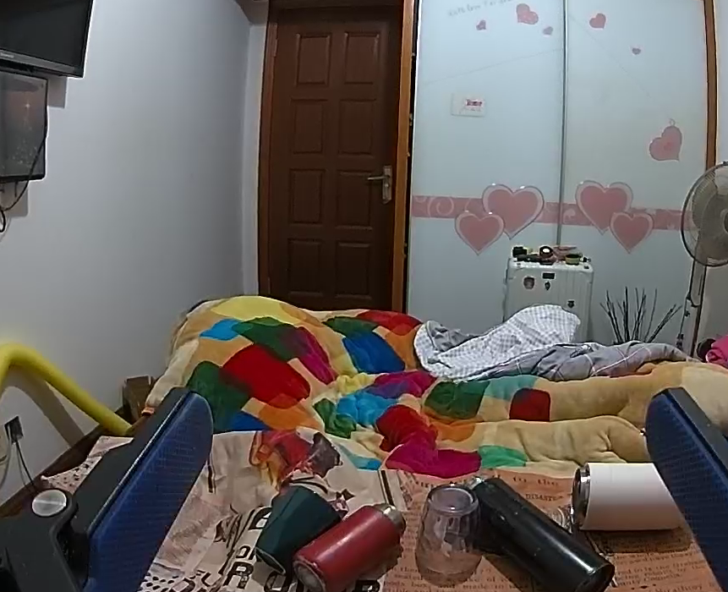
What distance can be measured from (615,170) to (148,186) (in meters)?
2.131

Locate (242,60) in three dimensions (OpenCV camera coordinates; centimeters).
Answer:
(-77.6, -140.2, 287.6)

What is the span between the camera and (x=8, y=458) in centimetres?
123.6

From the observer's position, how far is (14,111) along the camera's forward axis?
1108 mm

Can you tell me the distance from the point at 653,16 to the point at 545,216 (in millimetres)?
1186

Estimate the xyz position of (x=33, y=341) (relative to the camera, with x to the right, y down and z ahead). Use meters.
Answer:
(-1.033, 0.164, 1.378)

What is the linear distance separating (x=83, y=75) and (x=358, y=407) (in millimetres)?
1417

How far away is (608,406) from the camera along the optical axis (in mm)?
921

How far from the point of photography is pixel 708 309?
86.12 inches

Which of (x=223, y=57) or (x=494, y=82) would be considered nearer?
(x=494, y=82)

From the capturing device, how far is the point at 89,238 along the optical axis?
65.33 inches

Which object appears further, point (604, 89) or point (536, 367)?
point (604, 89)

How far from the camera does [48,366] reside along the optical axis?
1369 mm

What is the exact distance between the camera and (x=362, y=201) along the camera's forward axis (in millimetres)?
3065

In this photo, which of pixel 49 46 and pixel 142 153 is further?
pixel 142 153

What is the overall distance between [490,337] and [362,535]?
925 millimetres

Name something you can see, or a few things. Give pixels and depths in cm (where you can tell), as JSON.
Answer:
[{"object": "black flask", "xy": [543, 542], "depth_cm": 47.0}, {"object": "white tumbler", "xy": [627, 497], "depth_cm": 50.4}, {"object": "dark green cup", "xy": [298, 523], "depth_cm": 52.3}, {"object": "red flask", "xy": [348, 550], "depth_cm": 49.4}, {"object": "clear glass", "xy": [450, 534]}, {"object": "colourful quilt", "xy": [429, 386], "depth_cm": 114.3}]

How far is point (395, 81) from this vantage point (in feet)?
9.416
